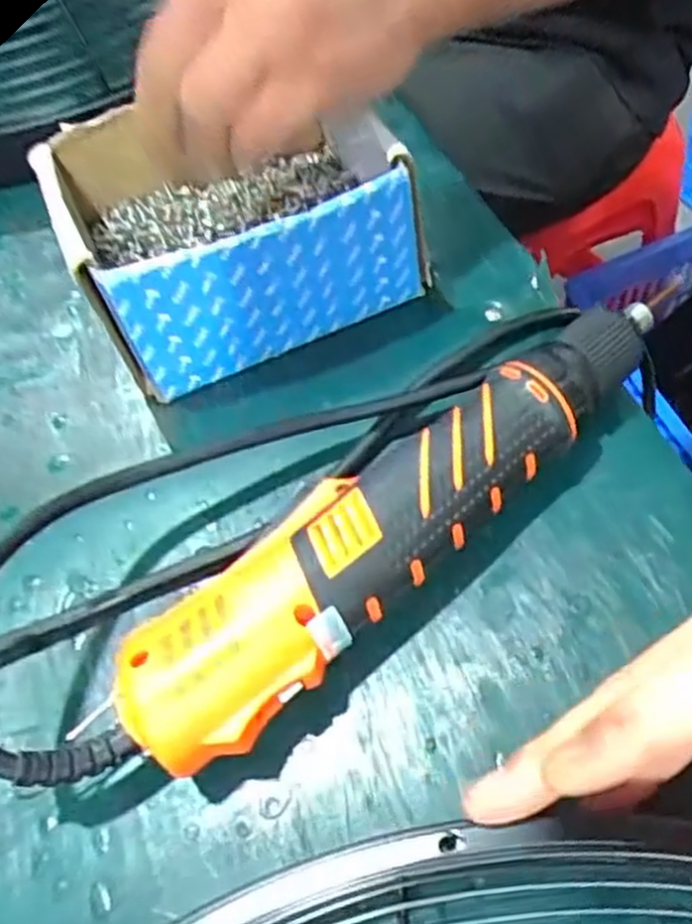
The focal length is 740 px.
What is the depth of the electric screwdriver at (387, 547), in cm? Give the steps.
Edge pixels: (119, 724), (677, 282)
True size across the line of sight: about 26.0 cm
Size in pixels = sqrt((677 - 119)^2 + (724 - 282)^2) = 712 px
Depth = focal length * true size / size in pixels = 740 * 26.0 / 712 = 27.0 cm
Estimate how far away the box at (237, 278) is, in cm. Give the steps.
Edge pixels: (74, 281), (401, 143)
True size across the line of sight: about 15.7 cm
Size in pixels = sqrt((401 - 74)^2 + (281 - 143)^2) = 355 px
Depth = focal length * true size / size in pixels = 740 * 15.7 / 355 = 32.7 cm
